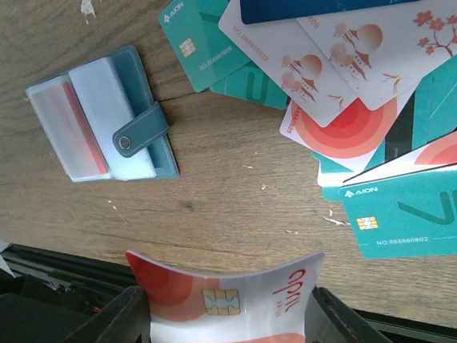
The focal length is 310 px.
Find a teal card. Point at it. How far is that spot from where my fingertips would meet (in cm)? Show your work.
Where the fingertips would meet: pixel (227, 305), depth ≈ 9.5 cm
Teal card: pixel (250, 84), depth ≈ 19.0 cm
Forward = object depth - fingertip depth = 19.0 - 9.5 = 9.5 cm
Right of the fingertips ≈ 1.5 cm
Down from the fingertips ≈ -10.0 cm
Straight-line distance = √(forward² + right² + down²) = √(9.5² + 1.5² + (-10.0)²) = 13.9 cm
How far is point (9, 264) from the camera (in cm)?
66.9
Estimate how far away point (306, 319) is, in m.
0.095
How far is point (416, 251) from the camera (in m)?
0.183
